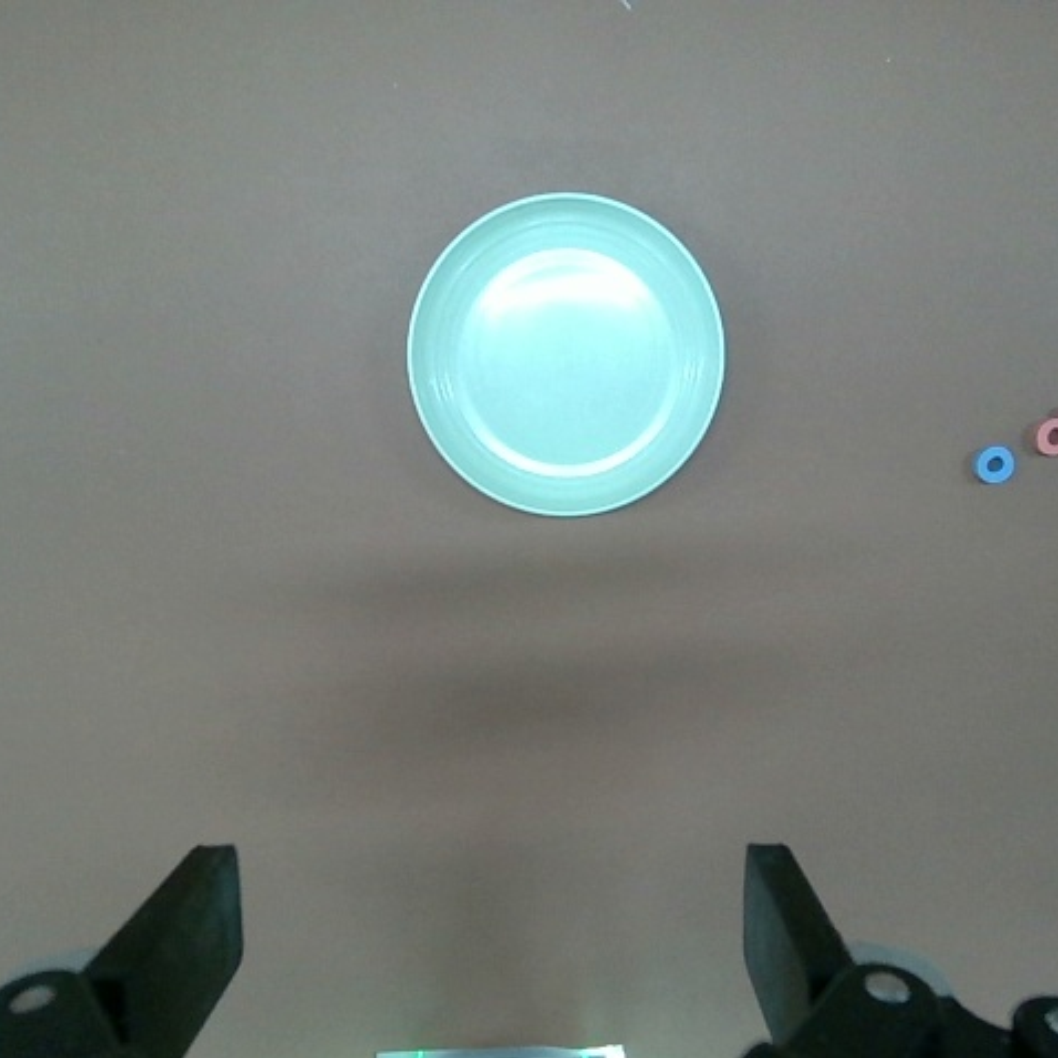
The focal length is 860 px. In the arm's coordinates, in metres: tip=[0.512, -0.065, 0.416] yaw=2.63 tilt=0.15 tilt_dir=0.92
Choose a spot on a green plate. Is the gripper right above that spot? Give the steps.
Green plate: at (565, 357)
Going straight down, the gripper lands at: (545, 491)
Offset right in the image ≈ 0.014 m
Offset up in the image ≈ 0.085 m
Image right, in the arm's axes = (cos(yaw), sin(yaw)) = (cos(2.63), sin(2.63)) = (-0.872, 0.490)
Image up, in the arm's axes = (-sin(yaw), cos(yaw)) = (-0.490, -0.872)
Move = offset right * image right + offset up * image up = 0.014 * (-0.872, 0.490) + 0.085 * (-0.490, -0.872) = (-0.054, -0.067) m
New position = tip + move = (0.512, -0.065) + (-0.054, -0.067) = (0.458, -0.132) m
Length of the move = sqrt((-0.054)^2 + (-0.067)^2) = 0.086 m
Lined up (within 0.02 m)? 0.086 >= 0.02, so no
